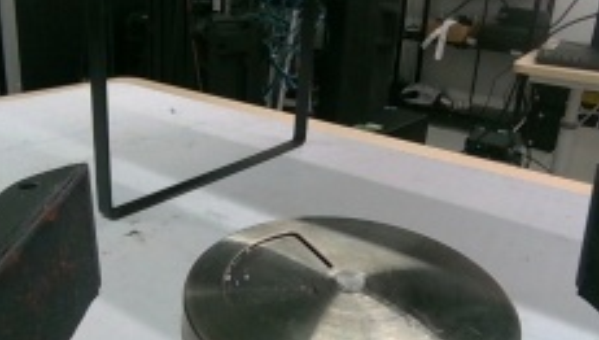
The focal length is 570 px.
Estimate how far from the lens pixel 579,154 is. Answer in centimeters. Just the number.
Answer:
154.1
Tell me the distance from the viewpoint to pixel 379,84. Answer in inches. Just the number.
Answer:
100.7
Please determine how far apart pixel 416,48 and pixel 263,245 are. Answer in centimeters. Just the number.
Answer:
342.7
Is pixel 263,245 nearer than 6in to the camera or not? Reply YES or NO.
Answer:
YES
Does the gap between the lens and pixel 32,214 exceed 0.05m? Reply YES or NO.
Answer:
YES
